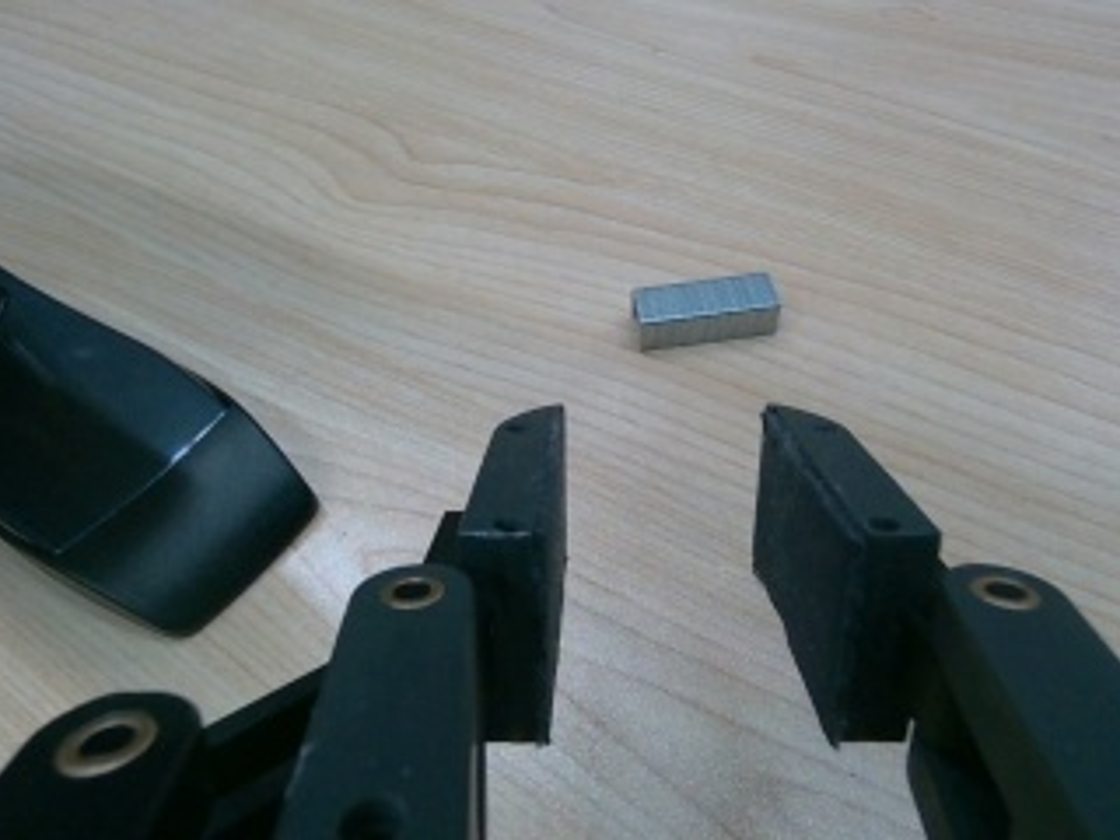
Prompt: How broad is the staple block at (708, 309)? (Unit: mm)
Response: Roughly 15mm.

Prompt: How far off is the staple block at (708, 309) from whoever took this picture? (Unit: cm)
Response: Roughly 18.3cm.

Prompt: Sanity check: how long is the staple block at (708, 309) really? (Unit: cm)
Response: Roughly 3.5cm.

